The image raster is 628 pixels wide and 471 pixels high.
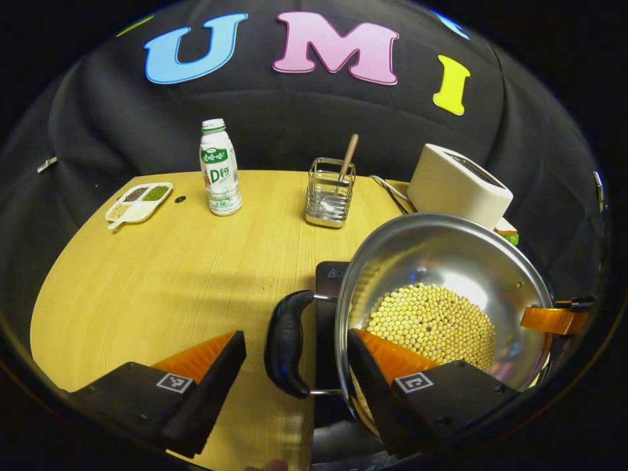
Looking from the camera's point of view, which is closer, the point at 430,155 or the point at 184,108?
the point at 430,155

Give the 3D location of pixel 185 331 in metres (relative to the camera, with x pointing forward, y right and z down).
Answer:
(0.194, -0.154, 0.133)

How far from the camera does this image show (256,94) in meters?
0.45

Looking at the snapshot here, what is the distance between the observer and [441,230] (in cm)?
20.2

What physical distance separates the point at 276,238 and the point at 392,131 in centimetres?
54.0

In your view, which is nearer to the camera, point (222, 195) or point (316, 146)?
point (222, 195)

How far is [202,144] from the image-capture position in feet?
0.90

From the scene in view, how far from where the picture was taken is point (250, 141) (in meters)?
0.55

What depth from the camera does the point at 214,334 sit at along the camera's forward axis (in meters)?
0.20

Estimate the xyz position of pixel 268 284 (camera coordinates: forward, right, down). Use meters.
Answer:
(0.267, -0.060, 0.074)

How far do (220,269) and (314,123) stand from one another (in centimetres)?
52.1

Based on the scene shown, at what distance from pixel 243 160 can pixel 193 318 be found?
54.1cm

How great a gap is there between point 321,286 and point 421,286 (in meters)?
0.12

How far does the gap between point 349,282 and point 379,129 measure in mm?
609

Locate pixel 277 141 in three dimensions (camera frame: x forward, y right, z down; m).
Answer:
(0.562, -0.105, -0.320)

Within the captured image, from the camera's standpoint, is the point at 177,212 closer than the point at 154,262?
No

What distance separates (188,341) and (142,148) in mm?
671

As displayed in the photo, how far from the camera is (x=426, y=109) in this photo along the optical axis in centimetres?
49.4

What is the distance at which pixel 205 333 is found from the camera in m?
0.20

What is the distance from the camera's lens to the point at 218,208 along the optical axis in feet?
1.18

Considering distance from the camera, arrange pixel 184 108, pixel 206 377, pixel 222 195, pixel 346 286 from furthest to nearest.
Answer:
1. pixel 184 108
2. pixel 222 195
3. pixel 346 286
4. pixel 206 377

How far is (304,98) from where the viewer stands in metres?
0.48

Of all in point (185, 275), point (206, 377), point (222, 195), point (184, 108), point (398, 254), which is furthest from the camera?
point (184, 108)
